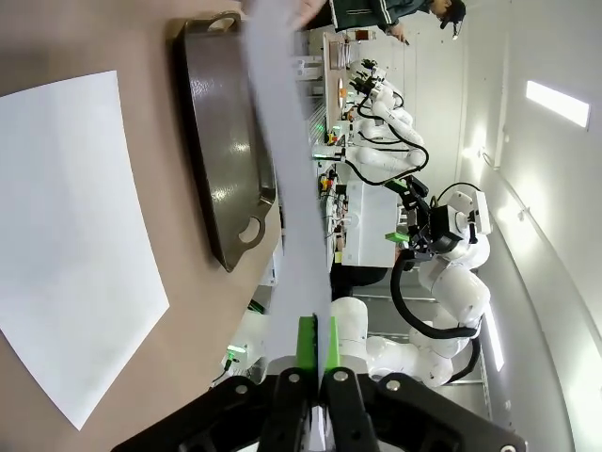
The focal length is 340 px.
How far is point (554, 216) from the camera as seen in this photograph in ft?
7.559

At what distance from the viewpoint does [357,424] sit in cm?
7.8

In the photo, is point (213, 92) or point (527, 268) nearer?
point (213, 92)

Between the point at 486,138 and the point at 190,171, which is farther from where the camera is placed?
the point at 486,138

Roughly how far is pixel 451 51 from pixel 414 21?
2.256 ft

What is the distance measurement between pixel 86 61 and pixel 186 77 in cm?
15.6

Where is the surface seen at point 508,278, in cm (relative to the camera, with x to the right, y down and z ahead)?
(217.4, 40.6, 316.0)

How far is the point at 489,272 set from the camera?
3665 millimetres

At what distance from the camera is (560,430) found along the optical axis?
1812 millimetres

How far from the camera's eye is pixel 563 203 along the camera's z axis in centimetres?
215.8

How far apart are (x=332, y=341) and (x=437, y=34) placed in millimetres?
5168

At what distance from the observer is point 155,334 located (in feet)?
1.274

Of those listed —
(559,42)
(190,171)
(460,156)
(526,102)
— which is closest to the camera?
(190,171)

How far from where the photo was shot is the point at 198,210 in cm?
49.1

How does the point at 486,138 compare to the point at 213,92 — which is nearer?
the point at 213,92

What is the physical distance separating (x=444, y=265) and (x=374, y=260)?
1.793 m

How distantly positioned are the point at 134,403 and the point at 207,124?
397 mm

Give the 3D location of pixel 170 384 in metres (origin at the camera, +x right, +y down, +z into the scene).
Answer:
(-0.187, 0.201, 0.419)

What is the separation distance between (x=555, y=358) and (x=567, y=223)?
109.3cm

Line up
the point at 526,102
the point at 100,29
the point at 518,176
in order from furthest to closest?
the point at 518,176, the point at 526,102, the point at 100,29

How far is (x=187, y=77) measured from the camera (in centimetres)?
37.7

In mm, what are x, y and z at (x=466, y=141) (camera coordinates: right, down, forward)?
(2322, -1416, 4371)

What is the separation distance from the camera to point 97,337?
28.4 cm
